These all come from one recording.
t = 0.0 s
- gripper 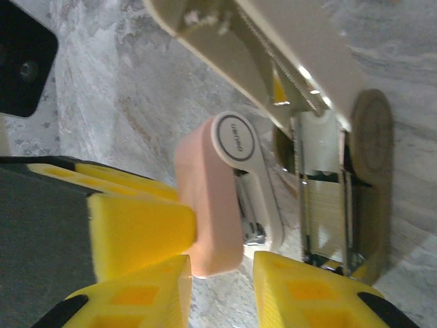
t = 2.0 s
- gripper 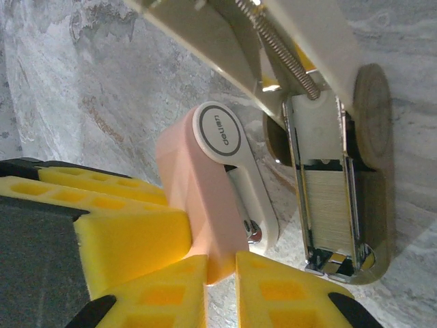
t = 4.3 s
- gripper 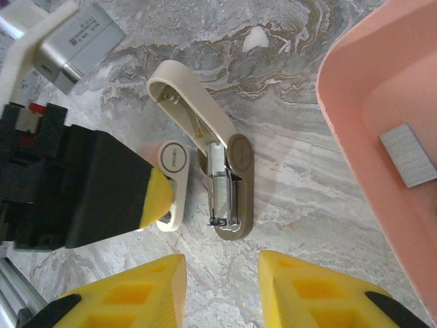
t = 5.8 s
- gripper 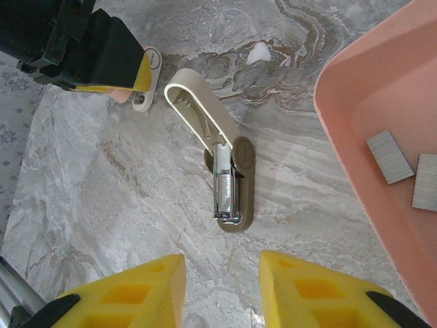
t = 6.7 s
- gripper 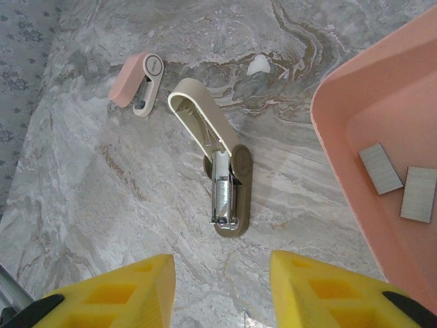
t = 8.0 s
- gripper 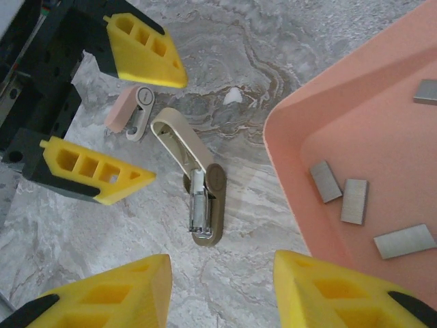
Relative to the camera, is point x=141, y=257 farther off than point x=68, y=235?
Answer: No
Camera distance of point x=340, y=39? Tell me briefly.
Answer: About 0.201 m from the camera.
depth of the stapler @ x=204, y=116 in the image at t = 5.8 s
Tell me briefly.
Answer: I'd estimate 0.171 m.
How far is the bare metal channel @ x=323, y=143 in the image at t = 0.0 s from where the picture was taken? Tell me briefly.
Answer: 0.078 m or so.
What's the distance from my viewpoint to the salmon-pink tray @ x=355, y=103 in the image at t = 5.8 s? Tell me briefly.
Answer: It's roughly 0.151 m from the lens.
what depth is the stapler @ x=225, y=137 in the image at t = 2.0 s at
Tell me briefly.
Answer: It's about 0.104 m away.
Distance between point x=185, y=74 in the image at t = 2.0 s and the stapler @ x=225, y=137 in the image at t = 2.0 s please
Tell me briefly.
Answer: They're about 0.048 m apart.
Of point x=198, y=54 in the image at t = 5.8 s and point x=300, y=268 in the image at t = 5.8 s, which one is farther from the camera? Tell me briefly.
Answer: Point x=198, y=54 in the image at t = 5.8 s lies farther out.
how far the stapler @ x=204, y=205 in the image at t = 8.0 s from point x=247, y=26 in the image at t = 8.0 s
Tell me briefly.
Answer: About 0.185 m, straight-line.
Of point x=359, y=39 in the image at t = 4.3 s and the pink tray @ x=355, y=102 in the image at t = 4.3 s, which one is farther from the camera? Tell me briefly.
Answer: My answer is the pink tray @ x=355, y=102 in the image at t = 4.3 s.
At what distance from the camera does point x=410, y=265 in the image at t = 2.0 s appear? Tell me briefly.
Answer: It's about 0.080 m away.
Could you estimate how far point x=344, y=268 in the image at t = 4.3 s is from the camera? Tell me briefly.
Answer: It's roughly 0.130 m from the lens.
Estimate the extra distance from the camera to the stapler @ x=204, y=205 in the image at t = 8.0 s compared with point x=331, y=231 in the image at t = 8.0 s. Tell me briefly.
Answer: The gap is 0.052 m.
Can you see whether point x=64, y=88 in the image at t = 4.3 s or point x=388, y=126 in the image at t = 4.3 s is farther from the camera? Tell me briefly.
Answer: I think point x=64, y=88 in the image at t = 4.3 s.
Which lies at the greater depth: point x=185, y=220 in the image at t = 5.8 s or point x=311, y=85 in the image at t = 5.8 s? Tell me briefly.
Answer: Point x=185, y=220 in the image at t = 5.8 s is further.
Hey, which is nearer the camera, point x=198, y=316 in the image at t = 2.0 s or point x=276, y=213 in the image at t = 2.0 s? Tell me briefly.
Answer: Point x=198, y=316 in the image at t = 2.0 s is the nearer one.
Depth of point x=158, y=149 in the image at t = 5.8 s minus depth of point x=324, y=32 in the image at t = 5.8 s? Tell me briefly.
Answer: Point x=158, y=149 in the image at t = 5.8 s is 0.087 m farther back.
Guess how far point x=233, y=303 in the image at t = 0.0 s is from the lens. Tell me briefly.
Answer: 0.149 m or so.
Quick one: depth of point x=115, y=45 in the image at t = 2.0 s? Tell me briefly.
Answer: Estimated at 0.174 m.
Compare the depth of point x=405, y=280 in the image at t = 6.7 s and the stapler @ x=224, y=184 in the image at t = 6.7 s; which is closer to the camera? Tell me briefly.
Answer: It looks like point x=405, y=280 in the image at t = 6.7 s is nearer.
